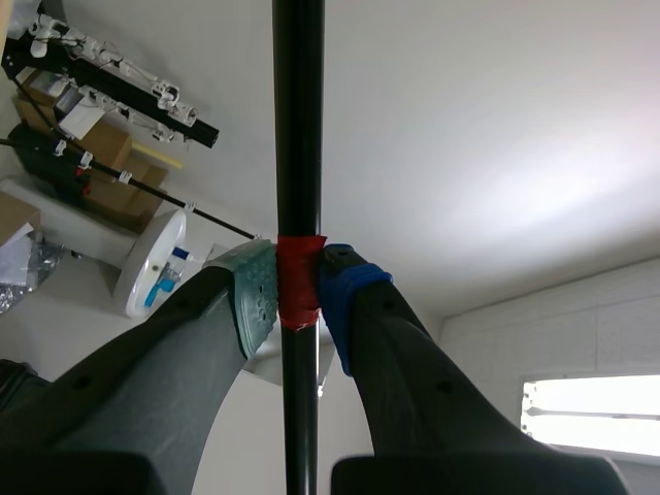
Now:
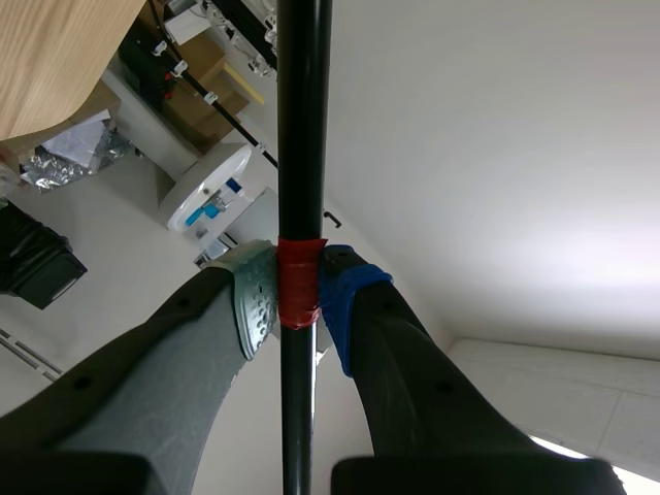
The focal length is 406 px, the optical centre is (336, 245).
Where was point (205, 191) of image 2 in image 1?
[154, 268]
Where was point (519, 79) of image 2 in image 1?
[394, 67]
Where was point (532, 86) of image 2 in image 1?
[407, 68]
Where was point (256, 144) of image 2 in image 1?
[184, 206]
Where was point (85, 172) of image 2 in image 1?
[25, 291]
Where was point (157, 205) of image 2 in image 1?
[110, 298]
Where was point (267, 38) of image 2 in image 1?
[160, 106]
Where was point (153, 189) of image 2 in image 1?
[101, 284]
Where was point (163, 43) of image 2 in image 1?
[62, 142]
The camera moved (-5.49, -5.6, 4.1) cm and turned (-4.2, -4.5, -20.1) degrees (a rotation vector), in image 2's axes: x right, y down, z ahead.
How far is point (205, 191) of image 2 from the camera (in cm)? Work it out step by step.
In image 1: (154, 268)
Lens distortion: small
With the camera's turn undone = (154, 268) rotated by (4.2, 4.5, 20.1) degrees = (198, 182)
Disparity in y = 182 - 191 = -9 px, too small to triangulate
Depth ~ 201.3 cm
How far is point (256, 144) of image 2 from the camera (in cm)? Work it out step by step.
In image 1: (184, 206)
Lens distortion: small
With the camera's turn undone = (184, 206) rotated by (4.2, 4.5, 20.1) degrees = (244, 133)
Disparity in x = 244 - 256 = -12 px
Pixels from centre = 244 - 336 = -92 px
Depth = (focal length * move right - pixels from centre * move ahead) / disparity = (406 * (-5.49) - (-92) * 4.1) / (-12) = (-2228.94 - (-377.2)) / (-12) = -1851.74 / (-12) = 154.3 cm
